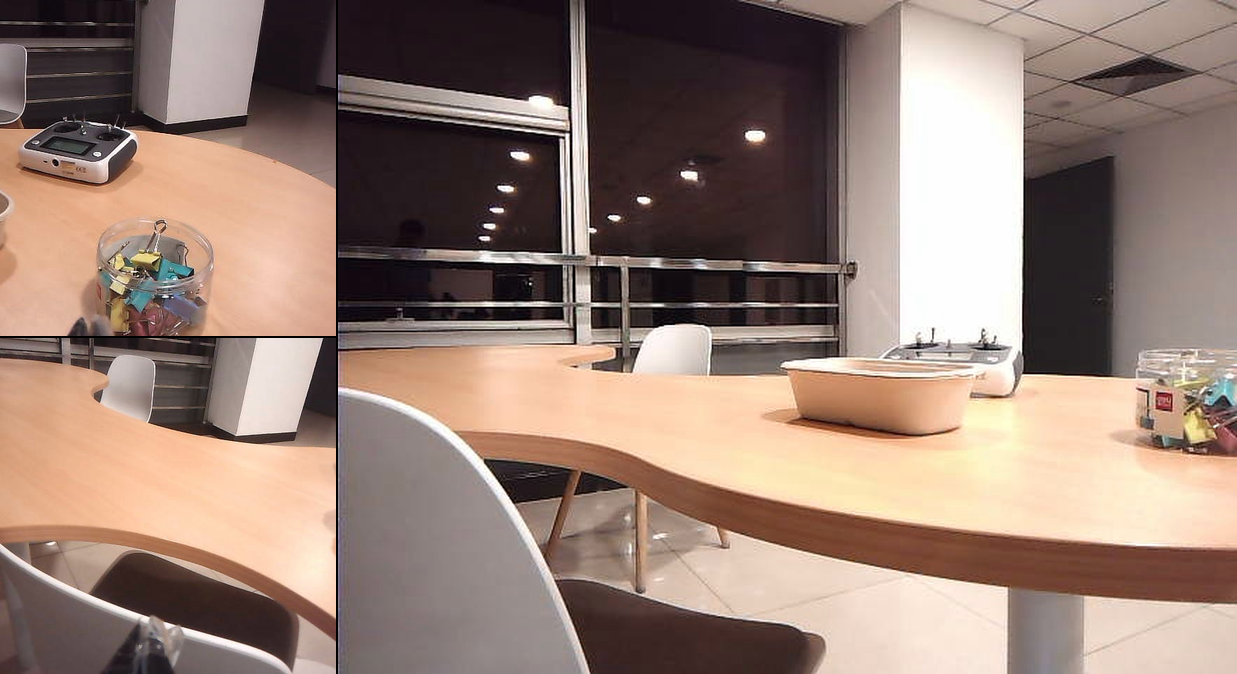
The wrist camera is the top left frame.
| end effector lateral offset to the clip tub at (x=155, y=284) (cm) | right by 3.2 |
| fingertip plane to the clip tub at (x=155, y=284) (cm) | 13.4 |
